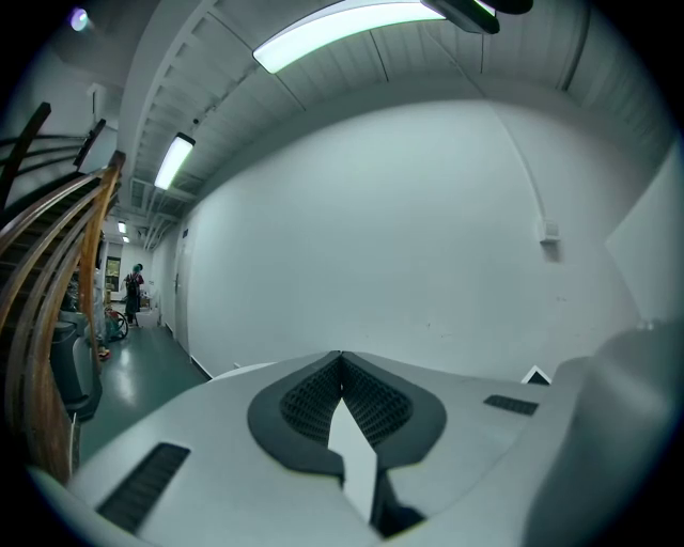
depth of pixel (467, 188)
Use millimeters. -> 550 mm
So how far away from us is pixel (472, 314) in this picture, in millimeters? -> 505 mm
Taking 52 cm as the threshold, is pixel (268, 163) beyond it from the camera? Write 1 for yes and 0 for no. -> 1
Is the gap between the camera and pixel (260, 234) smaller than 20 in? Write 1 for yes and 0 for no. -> 0
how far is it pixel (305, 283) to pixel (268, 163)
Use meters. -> 1.118 m
